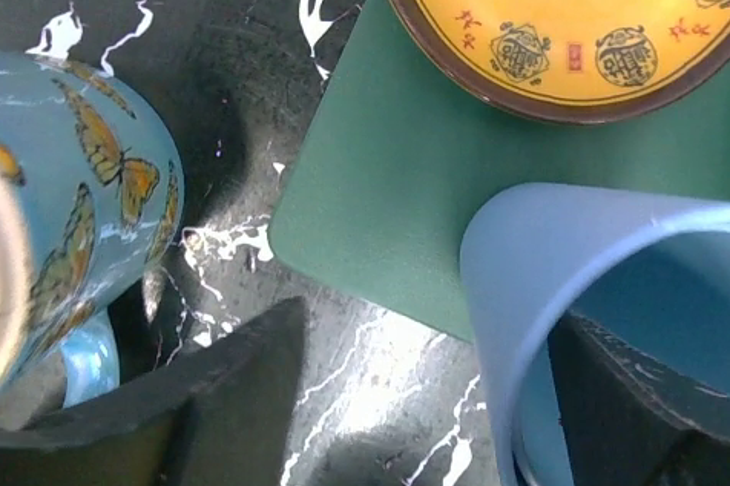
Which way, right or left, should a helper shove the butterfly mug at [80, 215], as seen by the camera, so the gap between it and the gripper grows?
Left

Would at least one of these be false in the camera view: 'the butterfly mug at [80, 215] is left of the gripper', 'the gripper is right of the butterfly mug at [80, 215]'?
No

